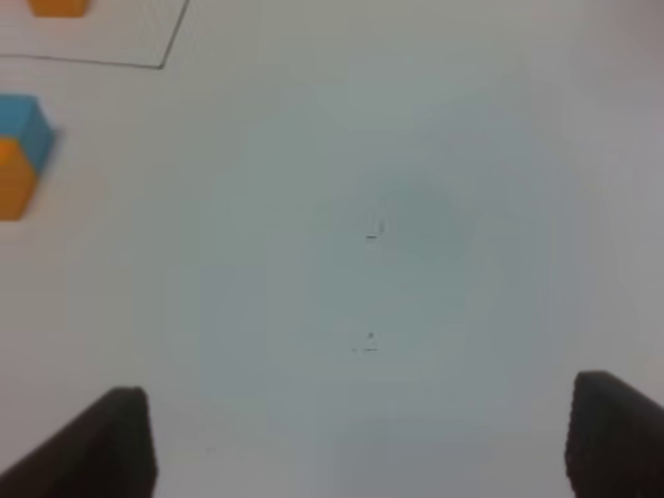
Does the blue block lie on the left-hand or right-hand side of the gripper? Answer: Left
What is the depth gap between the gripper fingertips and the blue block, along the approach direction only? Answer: 32.9 centimeters
